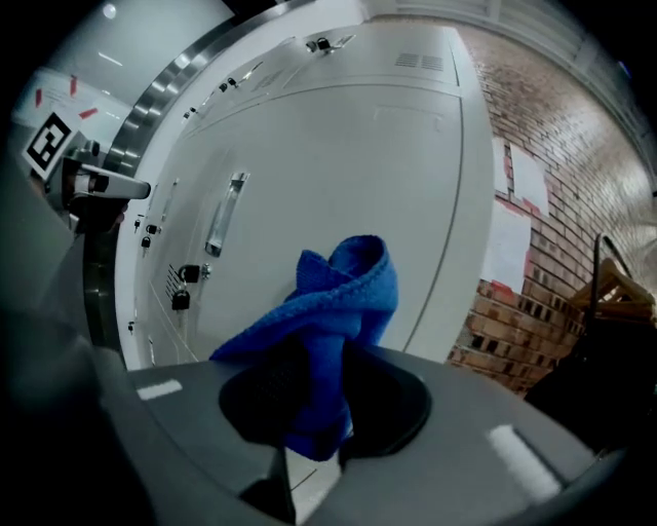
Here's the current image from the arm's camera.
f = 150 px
the surface at (441, 158) camera range ... 0.093 meters
the surface at (197, 307)/the surface at (273, 301) farther from lens ... the surface at (197, 307)
direct distance the surface at (428, 182)–the surface at (273, 301) ... 0.157 meters
the surface at (394, 335) depth ... 0.095 meters
the surface at (324, 165) distance from lens ... 0.125 meters
camera range to the surface at (428, 182) ... 0.096 meters
d(the surface at (441, 158), the surface at (371, 221)) ... 0.080 meters
